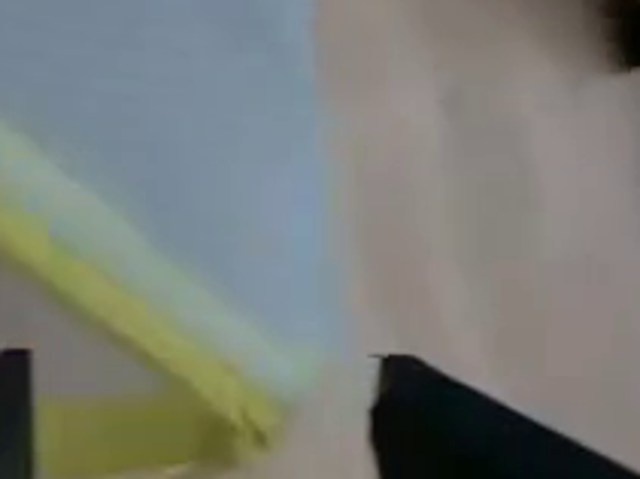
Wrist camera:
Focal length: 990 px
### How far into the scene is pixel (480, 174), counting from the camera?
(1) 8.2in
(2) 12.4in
(2) 12.4in

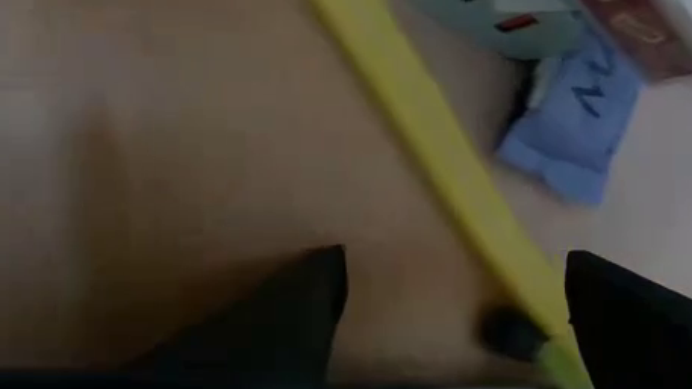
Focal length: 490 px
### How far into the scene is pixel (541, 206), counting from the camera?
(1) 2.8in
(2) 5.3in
(2) 5.3in

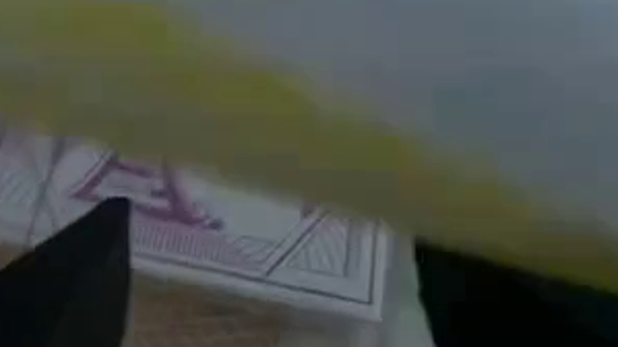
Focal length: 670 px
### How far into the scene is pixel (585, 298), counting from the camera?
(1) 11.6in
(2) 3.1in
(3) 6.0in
(2) 3.1in

